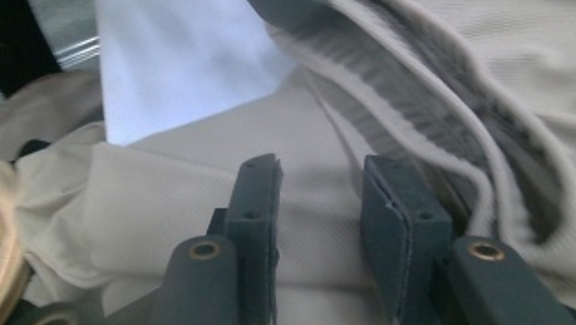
**Question:** Does the camera see the spot at (355, 254) from a shorter distance than the spot at (554, 39)? Reply YES or NO.
**Answer:** YES

**Question:** How far is the spot at (355, 254) away from the ribbed hem at pixel (447, 115)?
**Answer:** The distance is about 0.047m.

**Question:** depth check: the spot at (256, 141) beyond the spot at (302, 320)? Reply YES or NO.
**Answer:** YES

**Question:** What's nearer the camera in this picture, the ribbed hem at pixel (447, 115) or the spot at (72, 10)?
**Answer:** The ribbed hem at pixel (447, 115) is nearer.

**Question:** How much distance separates the camera from the spot at (2, 240)?
**Answer:** Estimated at 0.218m.

**Question:** the depth at the spot at (348, 185)?
**Answer:** I'd say 0.114m.

